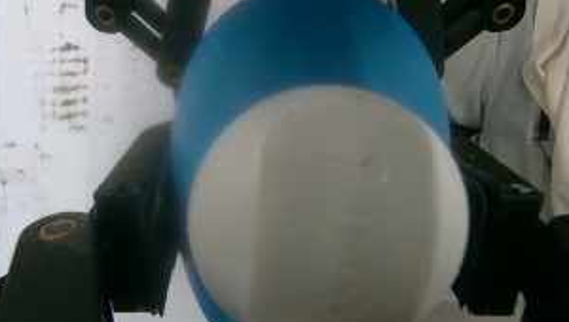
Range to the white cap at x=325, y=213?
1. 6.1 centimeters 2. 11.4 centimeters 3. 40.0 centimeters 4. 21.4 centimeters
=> 1
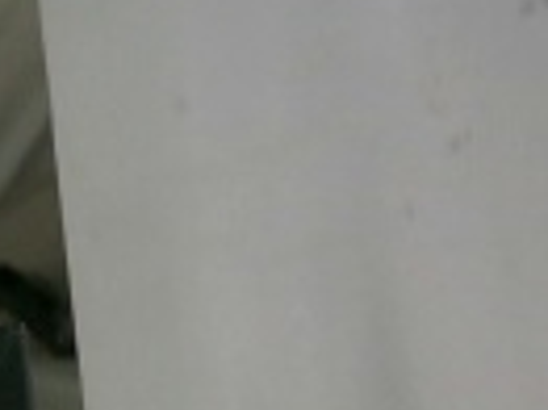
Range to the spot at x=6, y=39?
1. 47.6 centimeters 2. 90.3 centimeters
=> 1
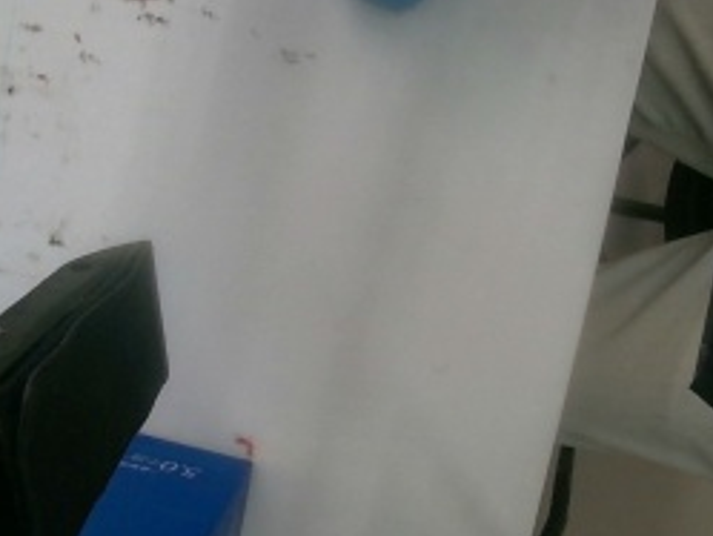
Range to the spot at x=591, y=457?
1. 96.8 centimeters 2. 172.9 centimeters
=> 1
